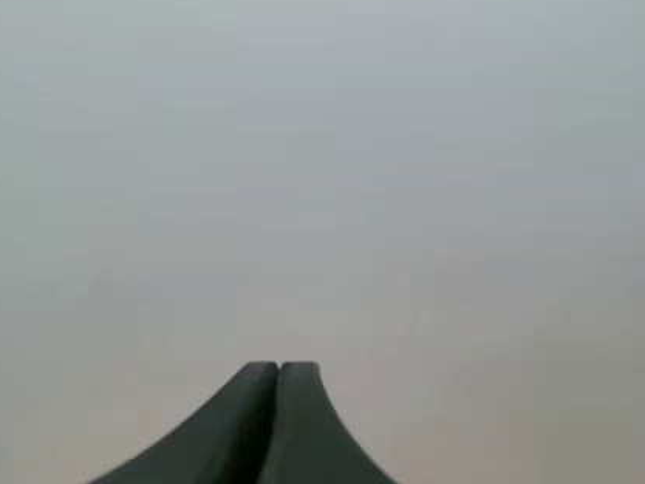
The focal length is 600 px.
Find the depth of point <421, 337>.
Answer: About 45 cm.
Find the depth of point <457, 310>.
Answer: About 44 cm.
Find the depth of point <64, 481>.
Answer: About 51 cm.
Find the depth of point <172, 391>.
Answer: About 48 cm.
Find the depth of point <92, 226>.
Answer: About 44 cm.
